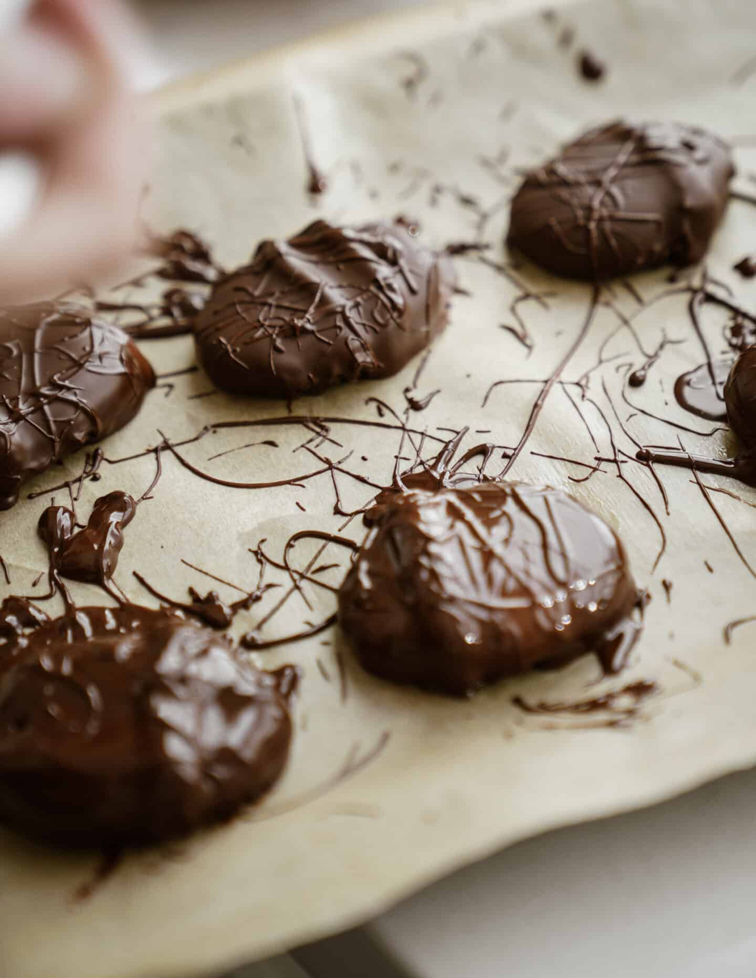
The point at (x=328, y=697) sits 0.26 m from the camera.
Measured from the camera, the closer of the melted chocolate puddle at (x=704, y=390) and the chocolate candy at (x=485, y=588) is the chocolate candy.
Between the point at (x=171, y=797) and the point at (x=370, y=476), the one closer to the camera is the point at (x=171, y=797).
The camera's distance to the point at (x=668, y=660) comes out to 0.27 m.
